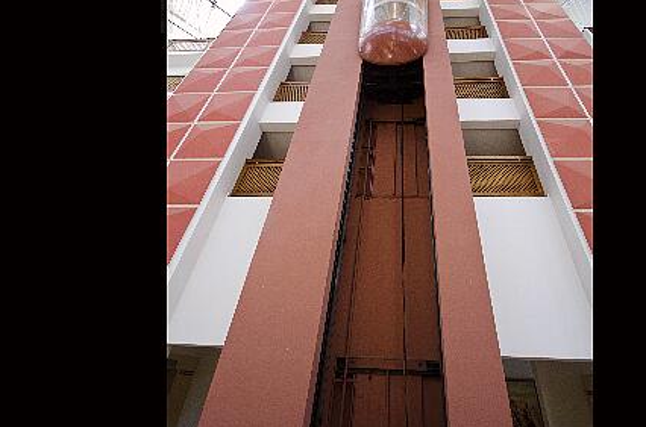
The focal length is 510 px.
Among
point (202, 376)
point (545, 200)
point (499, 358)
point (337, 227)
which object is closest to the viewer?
point (499, 358)

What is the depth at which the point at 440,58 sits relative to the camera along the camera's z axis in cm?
765

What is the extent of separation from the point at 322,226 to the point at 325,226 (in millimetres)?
31

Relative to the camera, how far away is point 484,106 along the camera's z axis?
804 cm

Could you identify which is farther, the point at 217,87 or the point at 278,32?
the point at 278,32

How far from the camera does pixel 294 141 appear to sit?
637 cm

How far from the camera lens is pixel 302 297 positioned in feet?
14.5

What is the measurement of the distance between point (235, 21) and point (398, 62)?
5.23m

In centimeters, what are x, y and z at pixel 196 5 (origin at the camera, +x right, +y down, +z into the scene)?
(-503, -835, 2073)

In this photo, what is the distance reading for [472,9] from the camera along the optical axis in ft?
37.0

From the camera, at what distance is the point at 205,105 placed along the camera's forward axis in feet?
27.1

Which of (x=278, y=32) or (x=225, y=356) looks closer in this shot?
(x=225, y=356)

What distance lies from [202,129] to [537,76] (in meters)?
5.46

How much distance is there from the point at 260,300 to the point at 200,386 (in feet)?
10.9

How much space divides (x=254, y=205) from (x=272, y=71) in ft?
11.2

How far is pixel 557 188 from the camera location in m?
5.95

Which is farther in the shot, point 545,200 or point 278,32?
point 278,32

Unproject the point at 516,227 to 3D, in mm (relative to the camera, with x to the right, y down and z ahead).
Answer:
(2299, 174, 5845)

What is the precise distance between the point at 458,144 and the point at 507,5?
21.5 feet

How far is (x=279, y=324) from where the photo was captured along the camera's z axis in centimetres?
423

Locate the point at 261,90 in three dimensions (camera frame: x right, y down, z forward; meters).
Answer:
(-1.00, -2.05, 8.49)

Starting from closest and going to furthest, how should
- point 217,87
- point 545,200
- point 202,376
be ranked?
point 545,200 < point 202,376 < point 217,87

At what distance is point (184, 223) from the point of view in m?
6.07
